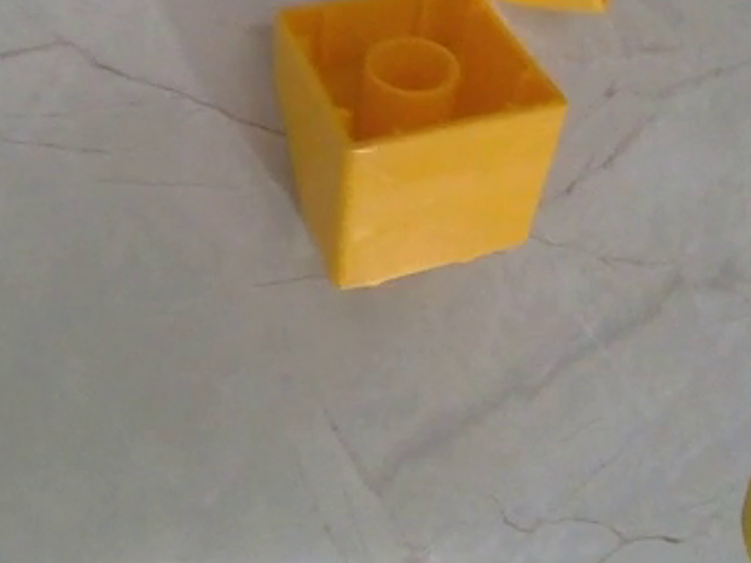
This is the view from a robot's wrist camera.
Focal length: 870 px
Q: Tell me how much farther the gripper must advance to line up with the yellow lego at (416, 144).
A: Still 3 centimeters.
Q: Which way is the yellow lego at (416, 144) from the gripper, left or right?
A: Right!
